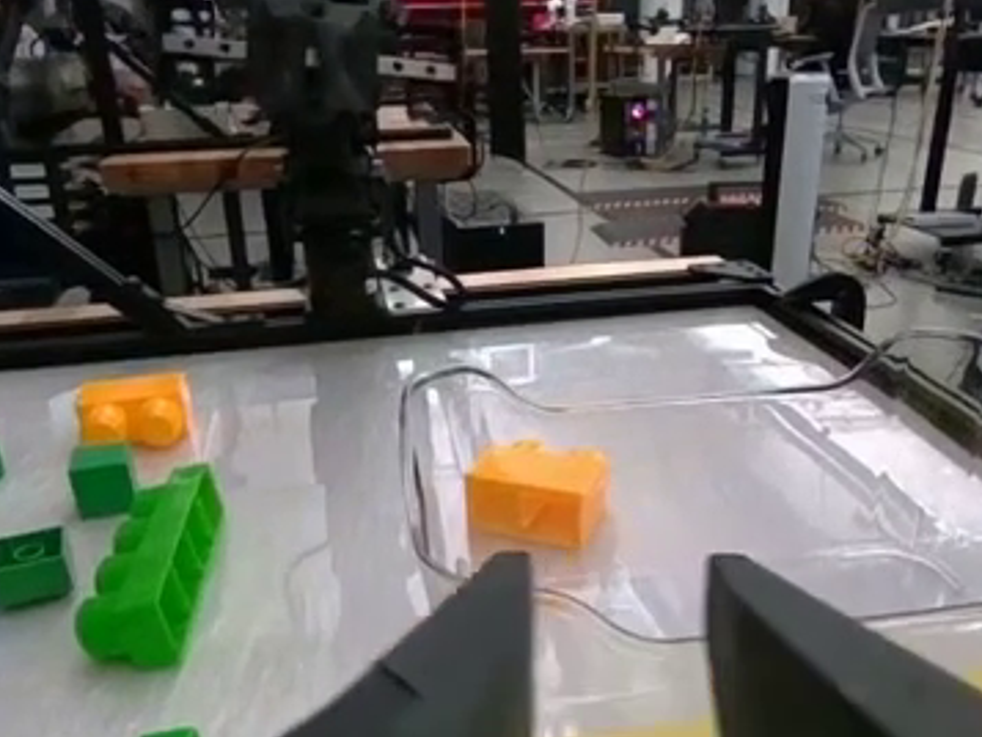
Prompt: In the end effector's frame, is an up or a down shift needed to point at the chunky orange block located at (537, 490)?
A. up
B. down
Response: B. down

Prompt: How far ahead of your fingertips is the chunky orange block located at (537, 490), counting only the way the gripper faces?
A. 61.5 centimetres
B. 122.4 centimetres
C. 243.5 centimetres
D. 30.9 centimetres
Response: D. 30.9 centimetres

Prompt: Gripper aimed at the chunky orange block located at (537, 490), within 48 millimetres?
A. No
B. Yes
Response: A. No

